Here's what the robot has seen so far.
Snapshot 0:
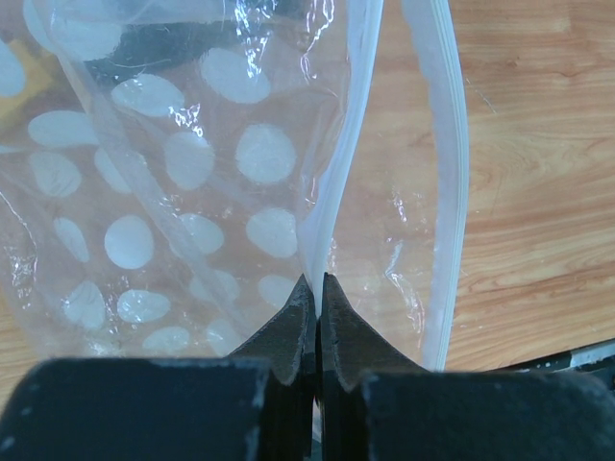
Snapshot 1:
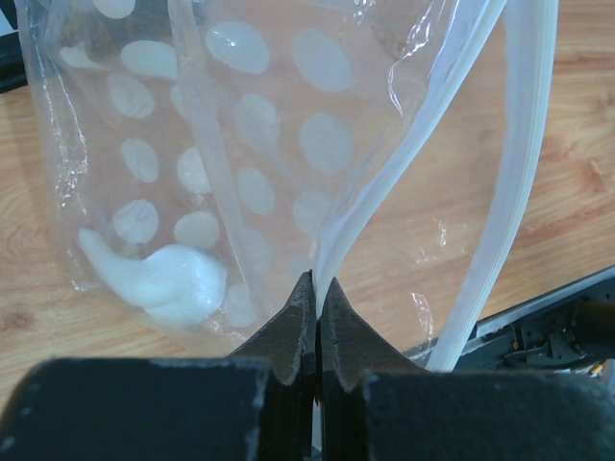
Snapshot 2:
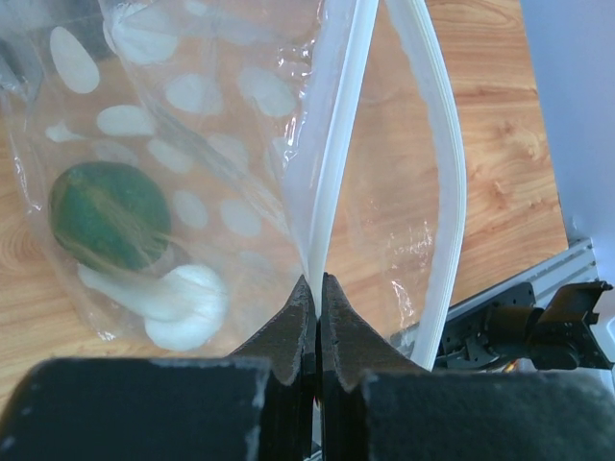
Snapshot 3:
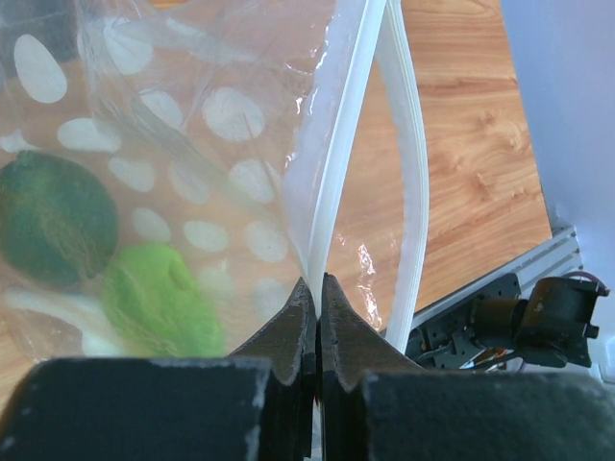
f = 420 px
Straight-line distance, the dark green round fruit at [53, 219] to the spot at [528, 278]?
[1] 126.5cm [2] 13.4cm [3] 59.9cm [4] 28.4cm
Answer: 3
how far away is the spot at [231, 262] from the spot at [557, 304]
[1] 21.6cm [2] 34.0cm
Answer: 2
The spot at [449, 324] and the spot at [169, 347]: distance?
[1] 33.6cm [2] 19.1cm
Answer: 1
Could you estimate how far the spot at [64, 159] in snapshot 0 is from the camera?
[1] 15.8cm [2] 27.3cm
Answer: 2
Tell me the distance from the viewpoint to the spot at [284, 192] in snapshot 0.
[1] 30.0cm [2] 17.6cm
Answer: 1
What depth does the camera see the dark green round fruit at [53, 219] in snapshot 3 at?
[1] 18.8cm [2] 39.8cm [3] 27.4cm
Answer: 3
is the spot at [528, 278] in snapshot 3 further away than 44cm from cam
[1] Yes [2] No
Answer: 1
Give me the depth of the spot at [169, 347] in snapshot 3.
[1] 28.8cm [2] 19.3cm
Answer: 1
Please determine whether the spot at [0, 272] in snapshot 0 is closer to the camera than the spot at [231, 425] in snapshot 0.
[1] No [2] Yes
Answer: 1
